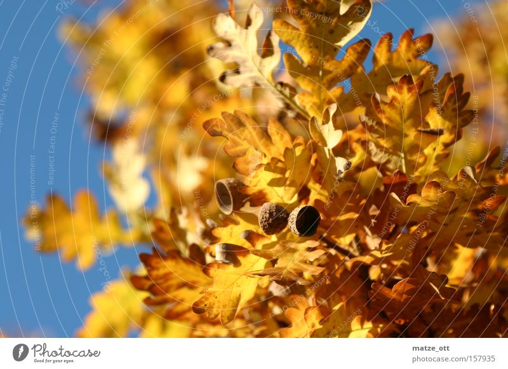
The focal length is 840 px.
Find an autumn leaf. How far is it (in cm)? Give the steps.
Location: (77, 229)
Edge pixels: (25, 221), (140, 239)
Apparent size = √((140 − 25)² + (239 − 221)²) = 116 px
Real size ≈ 6.8 cm
Distance = focal length × real size / apparent size = 840 × 6.8 / 116 = 49.2 cm
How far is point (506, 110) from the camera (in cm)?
57.7
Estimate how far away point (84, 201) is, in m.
0.488
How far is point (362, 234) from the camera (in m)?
0.382
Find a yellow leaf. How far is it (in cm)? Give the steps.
Location: (230, 286)
Edge pixels: (207, 315), (254, 255)
Apparent size = √((254 − 207)² + (315 − 255)²) = 76 px
Real size ≈ 3.5 cm
Distance = focal length × real size / apparent size = 840 × 3.5 / 76 = 38.7 cm
